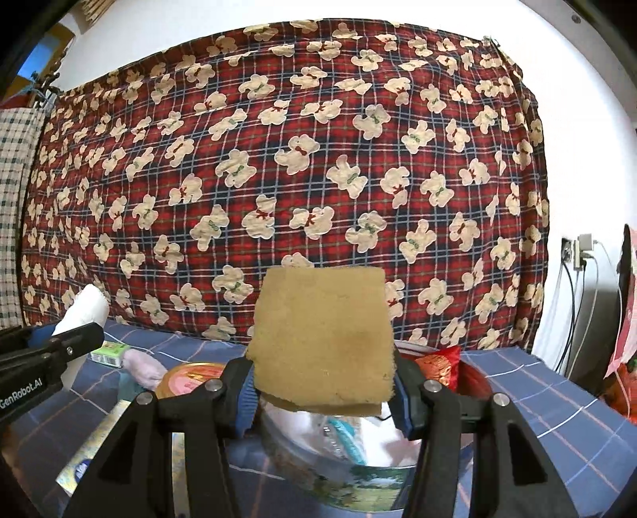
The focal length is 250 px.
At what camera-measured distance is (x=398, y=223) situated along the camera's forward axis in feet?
1.42

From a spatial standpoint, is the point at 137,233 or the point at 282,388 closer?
the point at 282,388

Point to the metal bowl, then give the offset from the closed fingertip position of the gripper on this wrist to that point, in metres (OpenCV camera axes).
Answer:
(358, 482), offset (0.025, 0.108, -0.006)

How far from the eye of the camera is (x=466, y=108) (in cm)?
39.9

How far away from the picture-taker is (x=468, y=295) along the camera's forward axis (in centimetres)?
44.2

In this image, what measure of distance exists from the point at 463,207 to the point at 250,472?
54.1 cm

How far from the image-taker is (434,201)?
42.8cm

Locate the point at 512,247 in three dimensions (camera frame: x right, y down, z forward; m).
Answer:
(0.438, -0.063, 0.433)

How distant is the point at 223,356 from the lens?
39.5cm

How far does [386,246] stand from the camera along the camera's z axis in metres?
0.44

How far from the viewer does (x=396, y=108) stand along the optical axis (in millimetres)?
382

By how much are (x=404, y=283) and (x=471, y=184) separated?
0.26m

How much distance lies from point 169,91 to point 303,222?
1.547 feet

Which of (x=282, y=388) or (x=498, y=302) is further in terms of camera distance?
(x=498, y=302)

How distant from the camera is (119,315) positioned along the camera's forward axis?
0.45 m

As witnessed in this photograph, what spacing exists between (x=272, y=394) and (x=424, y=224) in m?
0.44

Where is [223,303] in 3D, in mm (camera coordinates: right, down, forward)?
(-183, 54, 430)

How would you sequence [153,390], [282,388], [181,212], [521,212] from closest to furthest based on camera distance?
[282,388] < [153,390] < [181,212] < [521,212]
